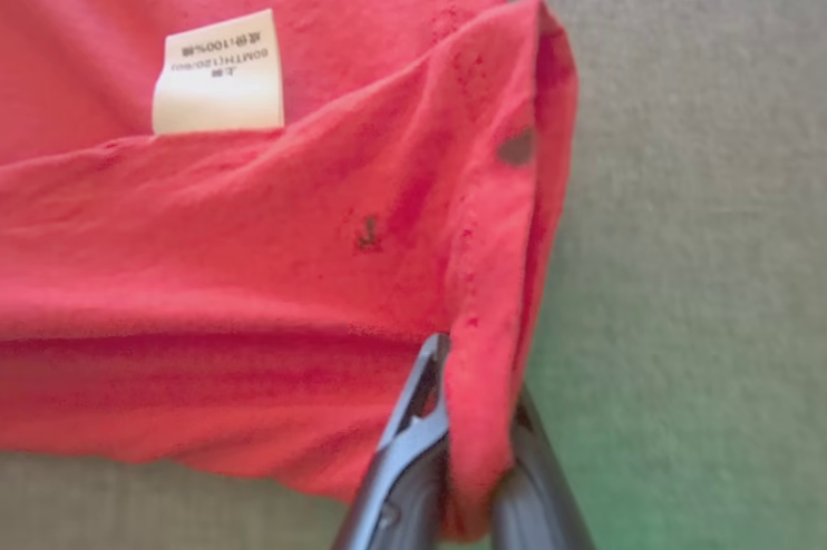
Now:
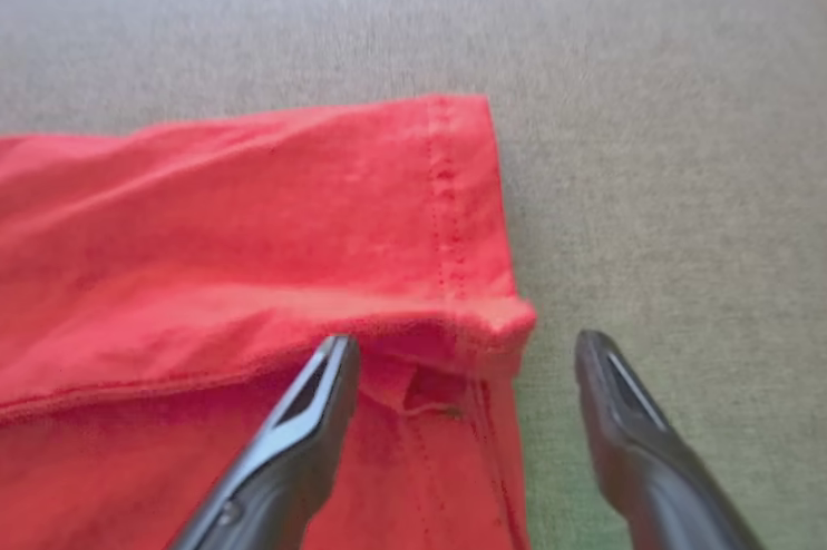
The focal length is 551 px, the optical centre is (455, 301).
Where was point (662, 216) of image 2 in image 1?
out of view
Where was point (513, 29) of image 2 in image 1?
out of view
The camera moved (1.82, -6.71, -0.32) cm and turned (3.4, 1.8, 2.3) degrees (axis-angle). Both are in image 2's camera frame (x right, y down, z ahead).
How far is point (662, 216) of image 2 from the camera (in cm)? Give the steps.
Match in image 1: out of view, so can't triangulate
Depth by eye ≈ 16.0 cm
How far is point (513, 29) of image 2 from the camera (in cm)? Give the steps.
Match in image 1: out of view, so can't triangulate
Depth by eye ≈ 19.7 cm
